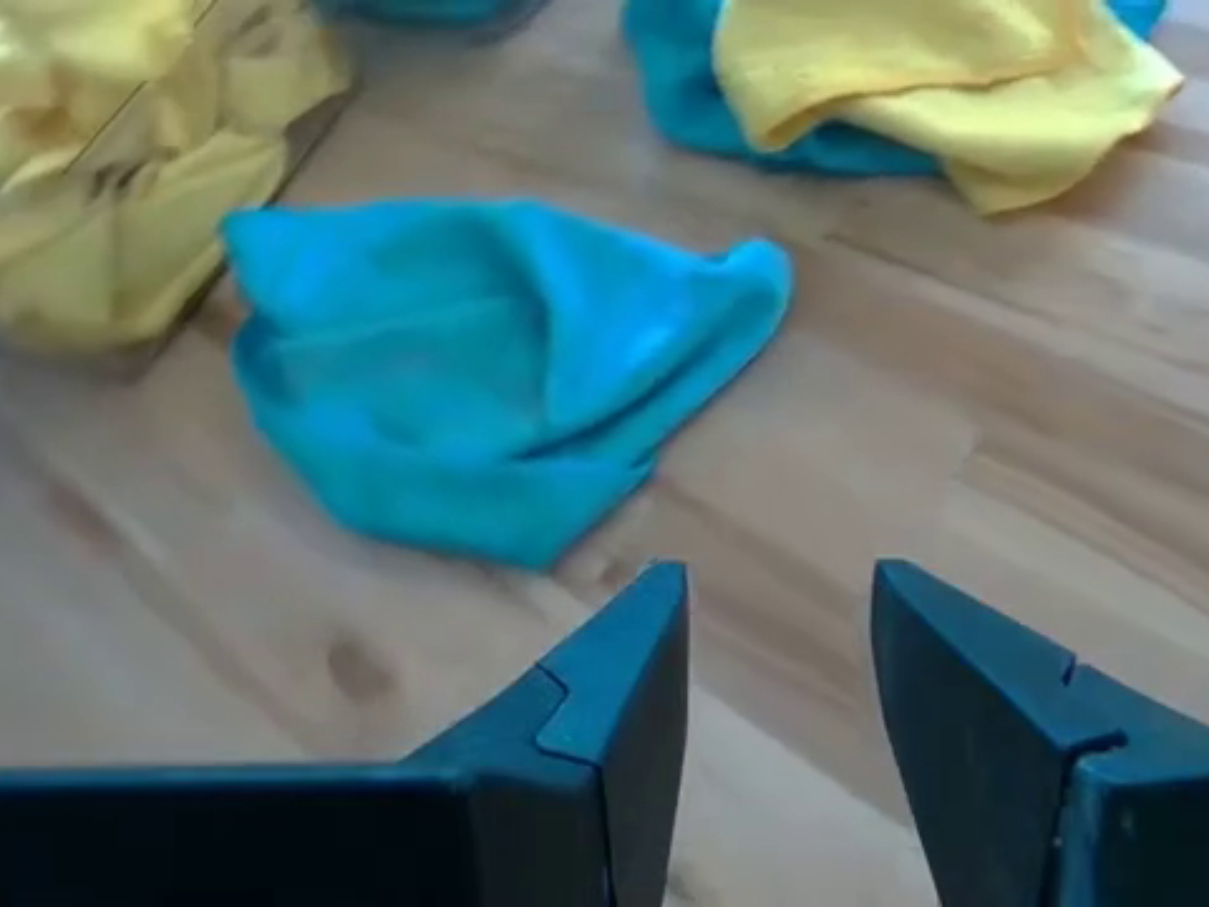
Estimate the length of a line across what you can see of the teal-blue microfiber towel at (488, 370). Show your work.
True span ≈ 14.6 cm
Edges: (458, 552), (516, 202)
Span in the image = √((516 − 458)² + (552 − 202)²) = 355 px
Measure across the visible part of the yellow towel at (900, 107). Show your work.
True span ≈ 16.3 cm
Edges: (731, 107), (1159, 107)
Span in the image = 1159 − 731 = 428 px
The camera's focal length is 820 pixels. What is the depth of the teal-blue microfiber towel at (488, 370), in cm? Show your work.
Distance = focal length × true span ÷ span in the image = 820 × 14.6 ÷ 355 = 33.7 cm
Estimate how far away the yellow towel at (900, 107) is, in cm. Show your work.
Distance = focal length × true span ÷ span in the image = 820 × 16.3 ÷ 428 = 31.2 cm
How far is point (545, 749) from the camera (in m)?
0.059
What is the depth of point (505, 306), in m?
0.329
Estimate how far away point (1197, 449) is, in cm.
26.3
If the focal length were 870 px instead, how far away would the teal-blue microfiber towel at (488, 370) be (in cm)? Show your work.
Distance = focal length × true span ÷ span in the image = 870 × 14.6 ÷ 355 = 35.8 cm
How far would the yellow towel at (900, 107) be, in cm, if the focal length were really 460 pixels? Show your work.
Distance = focal length × true span ÷ span in the image = 460 × 16.3 ÷ 428 = 17.5 cm
